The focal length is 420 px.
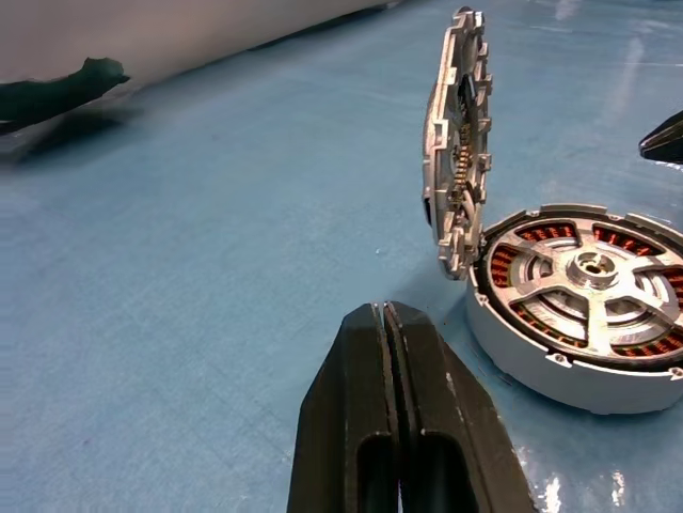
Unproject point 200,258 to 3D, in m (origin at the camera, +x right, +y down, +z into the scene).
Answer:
(-0.084, -0.004, 0.246)

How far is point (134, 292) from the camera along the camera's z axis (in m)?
0.23

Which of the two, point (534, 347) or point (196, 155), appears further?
point (196, 155)

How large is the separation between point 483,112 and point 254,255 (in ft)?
0.47

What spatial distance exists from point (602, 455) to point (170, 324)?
0.19 meters

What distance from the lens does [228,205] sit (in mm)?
290

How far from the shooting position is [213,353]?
193mm

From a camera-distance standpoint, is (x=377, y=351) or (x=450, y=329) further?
(x=450, y=329)

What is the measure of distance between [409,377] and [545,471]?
0.355 feet

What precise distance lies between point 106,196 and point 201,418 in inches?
9.02

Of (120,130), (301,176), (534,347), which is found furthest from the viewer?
(120,130)

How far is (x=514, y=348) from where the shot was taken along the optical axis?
0.504ft

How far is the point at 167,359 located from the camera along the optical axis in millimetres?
193

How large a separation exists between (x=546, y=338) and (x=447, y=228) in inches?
2.18

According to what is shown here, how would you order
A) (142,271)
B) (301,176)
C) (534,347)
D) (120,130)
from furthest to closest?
(120,130)
(301,176)
(142,271)
(534,347)

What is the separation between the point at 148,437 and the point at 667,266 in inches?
8.65

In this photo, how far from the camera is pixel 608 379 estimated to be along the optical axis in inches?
5.37

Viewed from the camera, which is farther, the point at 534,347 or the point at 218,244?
the point at 218,244

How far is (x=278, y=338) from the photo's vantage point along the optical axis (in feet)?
0.64

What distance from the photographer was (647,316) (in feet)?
0.50

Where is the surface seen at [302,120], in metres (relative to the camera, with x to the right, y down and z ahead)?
(-0.037, -0.135, 0.388)

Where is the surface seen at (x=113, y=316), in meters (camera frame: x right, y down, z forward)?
(-0.120, 0.027, 0.217)

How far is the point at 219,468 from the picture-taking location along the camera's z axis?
6.10 inches
